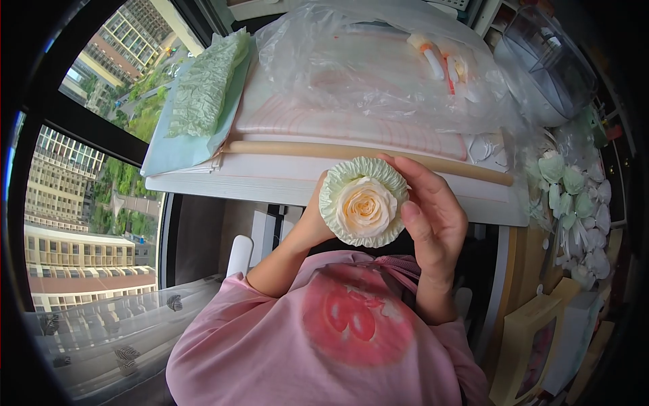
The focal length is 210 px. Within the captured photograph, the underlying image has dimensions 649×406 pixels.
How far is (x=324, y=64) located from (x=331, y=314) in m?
0.401

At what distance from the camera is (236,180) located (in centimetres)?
30.1

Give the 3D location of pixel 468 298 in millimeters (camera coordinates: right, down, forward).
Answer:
(344, 223, 373)

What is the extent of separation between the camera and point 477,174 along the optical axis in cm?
25.4

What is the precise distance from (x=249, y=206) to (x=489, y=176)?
3.677ft

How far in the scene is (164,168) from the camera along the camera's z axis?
324 mm

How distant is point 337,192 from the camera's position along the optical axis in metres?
0.155

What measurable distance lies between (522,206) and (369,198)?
30.5 cm

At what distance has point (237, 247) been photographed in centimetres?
43.8

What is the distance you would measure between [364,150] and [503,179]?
24.3cm

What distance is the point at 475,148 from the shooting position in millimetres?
278

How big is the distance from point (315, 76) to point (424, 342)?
1.455 ft

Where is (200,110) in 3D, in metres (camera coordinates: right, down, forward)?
(-0.224, -0.171, 0.299)

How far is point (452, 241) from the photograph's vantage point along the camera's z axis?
6.19 inches

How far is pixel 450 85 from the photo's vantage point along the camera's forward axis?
0.983ft

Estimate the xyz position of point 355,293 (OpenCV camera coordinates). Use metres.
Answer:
(0.043, 0.124, 0.273)

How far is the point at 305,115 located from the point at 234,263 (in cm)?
35.1

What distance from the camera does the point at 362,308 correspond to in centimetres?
24.6
